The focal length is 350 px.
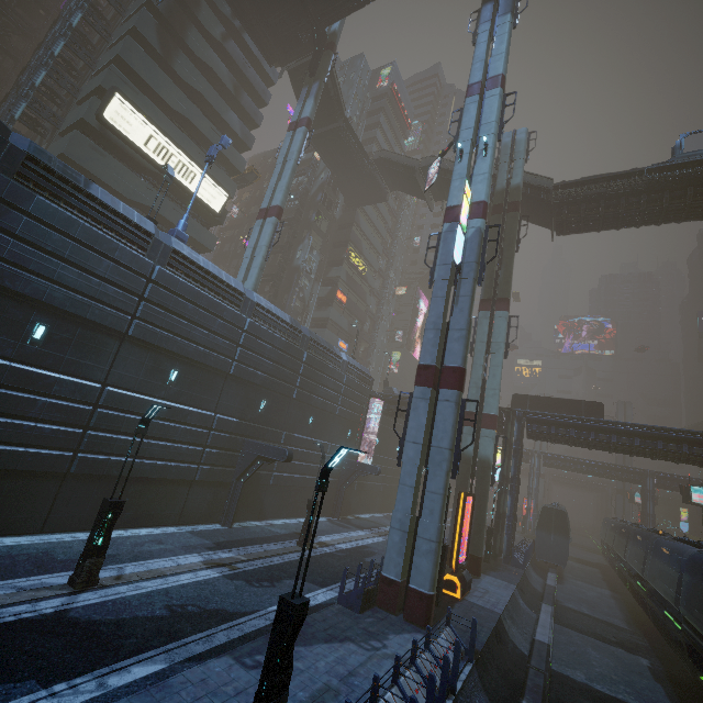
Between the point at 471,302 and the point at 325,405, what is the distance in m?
15.9

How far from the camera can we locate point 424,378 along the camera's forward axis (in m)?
16.2

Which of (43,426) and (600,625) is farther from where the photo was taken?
(600,625)

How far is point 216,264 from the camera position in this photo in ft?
169

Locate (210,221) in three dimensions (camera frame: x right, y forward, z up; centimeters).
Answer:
(-1335, 3325, 1231)

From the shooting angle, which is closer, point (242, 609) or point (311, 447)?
point (242, 609)

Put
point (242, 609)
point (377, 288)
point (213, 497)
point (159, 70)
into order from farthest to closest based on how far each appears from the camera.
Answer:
point (377, 288) → point (159, 70) → point (213, 497) → point (242, 609)

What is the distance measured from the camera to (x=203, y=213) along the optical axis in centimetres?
3225

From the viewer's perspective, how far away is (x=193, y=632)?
965 cm

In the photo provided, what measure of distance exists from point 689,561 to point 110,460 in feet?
86.2

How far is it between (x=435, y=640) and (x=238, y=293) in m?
19.0

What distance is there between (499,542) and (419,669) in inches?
887

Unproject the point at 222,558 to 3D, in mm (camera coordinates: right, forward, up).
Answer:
(-5614, 15289, -9006)

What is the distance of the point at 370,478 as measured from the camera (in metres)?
36.0

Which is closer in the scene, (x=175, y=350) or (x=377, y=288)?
(x=175, y=350)

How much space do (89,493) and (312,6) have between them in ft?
131

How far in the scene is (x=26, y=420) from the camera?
1306 centimetres

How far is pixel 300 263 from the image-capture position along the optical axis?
42.1 m

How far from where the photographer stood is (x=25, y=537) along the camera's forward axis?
42.6 feet

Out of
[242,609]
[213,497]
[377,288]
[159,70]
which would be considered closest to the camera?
[242,609]

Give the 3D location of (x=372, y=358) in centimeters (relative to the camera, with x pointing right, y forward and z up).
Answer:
(376, 6178, -125)

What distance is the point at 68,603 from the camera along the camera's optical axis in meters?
9.62

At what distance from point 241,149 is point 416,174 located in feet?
60.7
